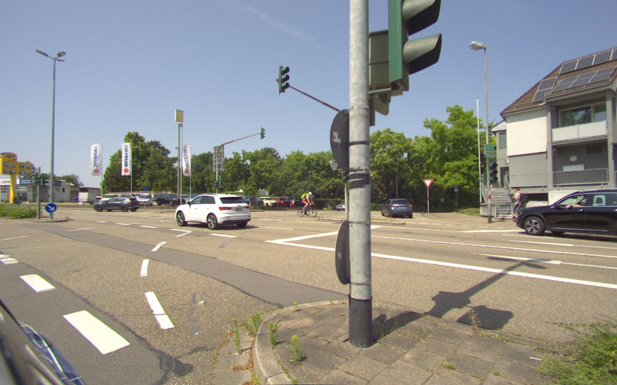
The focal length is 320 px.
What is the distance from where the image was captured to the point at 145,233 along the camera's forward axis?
13100 millimetres

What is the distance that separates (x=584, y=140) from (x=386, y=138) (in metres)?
43.0

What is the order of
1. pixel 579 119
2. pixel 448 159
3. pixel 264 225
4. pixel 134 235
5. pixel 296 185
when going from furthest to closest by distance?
1. pixel 296 185
2. pixel 448 159
3. pixel 579 119
4. pixel 264 225
5. pixel 134 235

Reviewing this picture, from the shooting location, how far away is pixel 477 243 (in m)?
9.80

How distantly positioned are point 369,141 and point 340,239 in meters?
8.18

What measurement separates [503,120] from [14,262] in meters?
34.0

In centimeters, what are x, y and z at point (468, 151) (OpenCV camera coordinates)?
(1678, -396, 3271)

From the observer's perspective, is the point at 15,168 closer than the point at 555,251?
No

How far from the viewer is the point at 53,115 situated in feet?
66.5

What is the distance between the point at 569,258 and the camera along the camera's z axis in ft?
23.2

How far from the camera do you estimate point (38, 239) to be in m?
11.6

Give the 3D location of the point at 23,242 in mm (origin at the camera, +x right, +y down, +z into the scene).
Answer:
(-9271, 1658, 10629)

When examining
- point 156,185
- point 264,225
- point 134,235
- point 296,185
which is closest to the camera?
point 134,235

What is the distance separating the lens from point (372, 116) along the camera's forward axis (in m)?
2.93

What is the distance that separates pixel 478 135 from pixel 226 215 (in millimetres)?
29667

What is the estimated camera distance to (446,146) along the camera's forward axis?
34.0m

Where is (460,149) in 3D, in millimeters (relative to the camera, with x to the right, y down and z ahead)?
(18755, -4932, 38297)

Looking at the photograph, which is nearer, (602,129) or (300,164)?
(602,129)

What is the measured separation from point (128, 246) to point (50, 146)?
51.3 feet

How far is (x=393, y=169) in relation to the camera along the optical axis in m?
71.4

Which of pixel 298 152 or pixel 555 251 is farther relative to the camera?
pixel 298 152

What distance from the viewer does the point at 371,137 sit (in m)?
2.87

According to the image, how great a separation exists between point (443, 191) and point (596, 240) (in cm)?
7006
